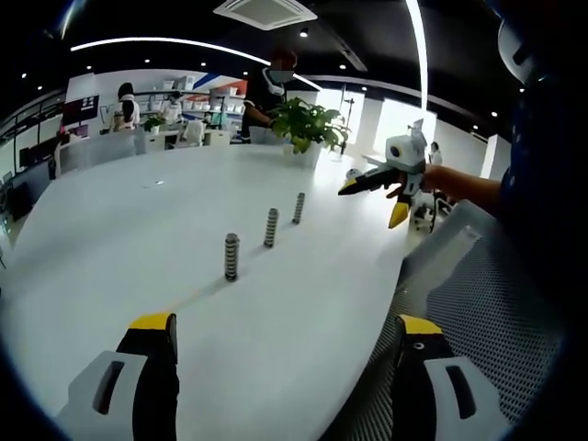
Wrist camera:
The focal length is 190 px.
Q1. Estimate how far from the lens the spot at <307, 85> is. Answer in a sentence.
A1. The camera is 188.7 inches from the spot at <307, 85>.

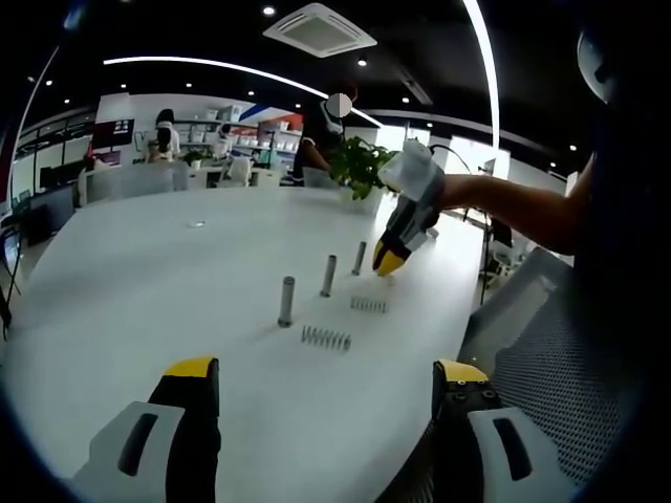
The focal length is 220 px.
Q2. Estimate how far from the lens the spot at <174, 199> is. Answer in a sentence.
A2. The camera is 28.2 inches from the spot at <174, 199>.

